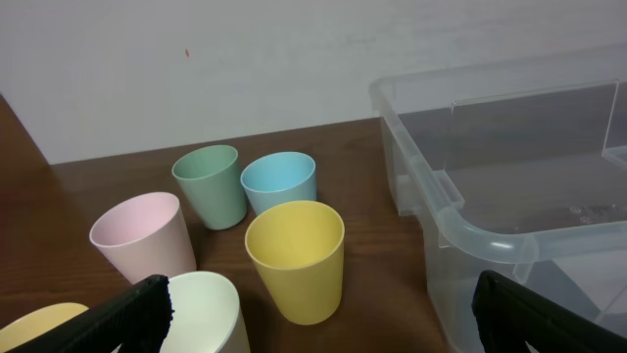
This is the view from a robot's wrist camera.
[request] How is the yellow cup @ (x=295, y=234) positioned relative to the gripper's fingertips? Answer with x, y, z in centimeters, where the camera axes are x right, y down, z forward.
[reply] [-1.7, 1.8, 18.9]
